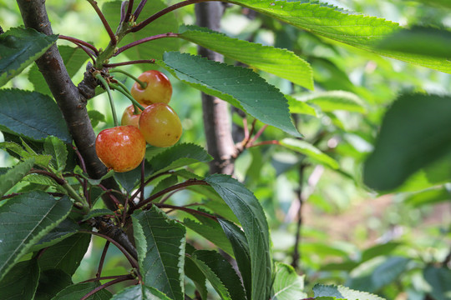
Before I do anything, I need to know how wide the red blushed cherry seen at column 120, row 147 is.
22 mm
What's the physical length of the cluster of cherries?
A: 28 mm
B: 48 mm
B
